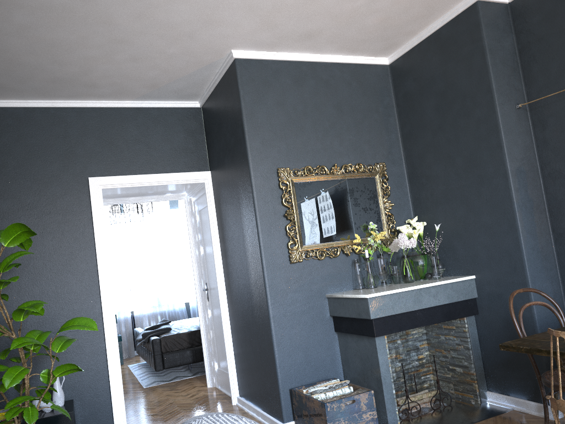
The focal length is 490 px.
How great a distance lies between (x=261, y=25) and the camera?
11.7 ft

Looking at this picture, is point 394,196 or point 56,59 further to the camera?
point 394,196

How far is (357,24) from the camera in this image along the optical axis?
376 centimetres

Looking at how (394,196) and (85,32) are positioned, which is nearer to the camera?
(85,32)

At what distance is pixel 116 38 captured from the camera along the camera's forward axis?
3.47m

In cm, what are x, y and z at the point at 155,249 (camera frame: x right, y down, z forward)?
(-235, 55, 907)

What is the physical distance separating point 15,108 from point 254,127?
85.3 inches

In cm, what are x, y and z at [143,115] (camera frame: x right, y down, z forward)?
(-134, -101, 473)

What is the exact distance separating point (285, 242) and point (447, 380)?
1.76m

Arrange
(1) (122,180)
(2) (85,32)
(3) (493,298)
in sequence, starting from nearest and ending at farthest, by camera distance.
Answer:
(2) (85,32)
(3) (493,298)
(1) (122,180)

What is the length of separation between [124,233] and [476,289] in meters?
7.10

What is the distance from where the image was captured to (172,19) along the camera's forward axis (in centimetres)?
331

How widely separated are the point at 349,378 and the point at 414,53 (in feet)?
9.06

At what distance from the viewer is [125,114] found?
184 inches

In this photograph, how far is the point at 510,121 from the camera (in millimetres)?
3492

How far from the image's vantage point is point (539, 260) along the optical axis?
3414 millimetres

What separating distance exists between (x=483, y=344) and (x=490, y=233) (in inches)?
34.6

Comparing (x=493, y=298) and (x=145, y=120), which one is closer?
(x=493, y=298)

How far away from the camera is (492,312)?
12.0 ft

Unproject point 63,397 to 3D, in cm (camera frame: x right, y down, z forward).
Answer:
(-174, 141, 390)

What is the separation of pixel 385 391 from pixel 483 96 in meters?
2.23

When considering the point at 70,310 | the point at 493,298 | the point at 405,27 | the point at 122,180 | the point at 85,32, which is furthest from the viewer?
the point at 122,180

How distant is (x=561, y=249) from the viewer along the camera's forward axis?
344 centimetres
